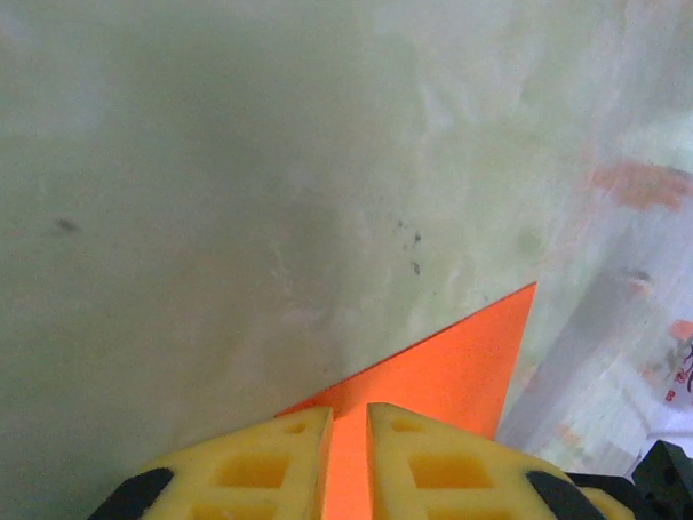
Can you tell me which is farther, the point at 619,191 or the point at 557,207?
the point at 619,191

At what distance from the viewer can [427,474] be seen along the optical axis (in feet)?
0.233

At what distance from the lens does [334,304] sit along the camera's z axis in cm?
8.4

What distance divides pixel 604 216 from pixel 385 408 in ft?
0.424

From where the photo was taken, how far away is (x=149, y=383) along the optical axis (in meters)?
0.063

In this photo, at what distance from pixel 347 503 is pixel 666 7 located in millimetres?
172

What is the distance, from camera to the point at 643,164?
17.7 centimetres

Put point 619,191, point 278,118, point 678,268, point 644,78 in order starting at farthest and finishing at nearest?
1. point 678,268
2. point 619,191
3. point 644,78
4. point 278,118

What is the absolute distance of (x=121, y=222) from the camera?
2.08 inches

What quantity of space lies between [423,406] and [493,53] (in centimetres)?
8.8

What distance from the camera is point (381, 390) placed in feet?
0.345

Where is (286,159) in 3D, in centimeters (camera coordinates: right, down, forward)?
(-0.9, -1.5, 6.5)

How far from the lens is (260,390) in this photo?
7.8 centimetres

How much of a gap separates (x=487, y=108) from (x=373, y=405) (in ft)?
0.214

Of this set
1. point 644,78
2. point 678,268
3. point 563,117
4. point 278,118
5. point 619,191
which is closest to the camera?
point 278,118

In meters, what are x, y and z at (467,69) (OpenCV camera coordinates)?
(0.023, -0.036, 0.085)

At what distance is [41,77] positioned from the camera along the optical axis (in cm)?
4.3

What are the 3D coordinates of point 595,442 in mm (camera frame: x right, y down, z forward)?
(185, 136, 334)

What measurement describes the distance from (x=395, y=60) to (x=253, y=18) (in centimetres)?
2.6

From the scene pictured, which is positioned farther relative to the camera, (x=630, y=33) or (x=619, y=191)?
(x=619, y=191)

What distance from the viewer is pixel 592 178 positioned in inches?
5.78

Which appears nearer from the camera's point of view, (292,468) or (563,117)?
(292,468)

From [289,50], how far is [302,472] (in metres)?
0.059
